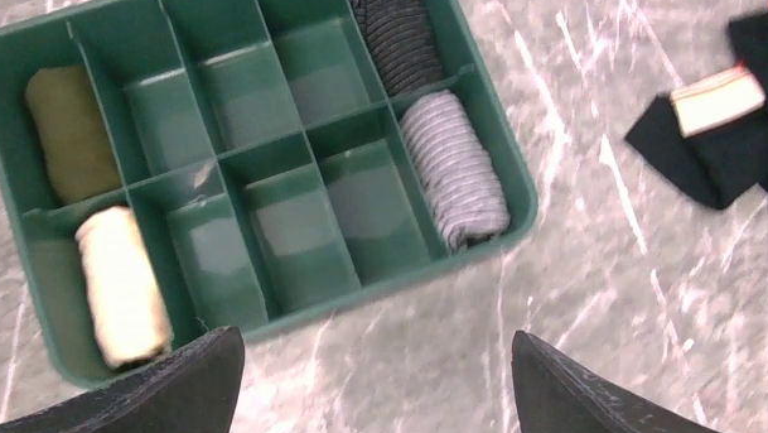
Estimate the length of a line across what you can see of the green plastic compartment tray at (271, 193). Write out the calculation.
Real size ≈ 30.6 cm
Edges: (10, 219), (489, 77)
Size in pixels = sqrt((489 - 10)^2 + (219 - 77)^2) = 500 px
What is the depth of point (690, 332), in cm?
41.9
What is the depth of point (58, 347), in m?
0.315
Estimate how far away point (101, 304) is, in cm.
34.6
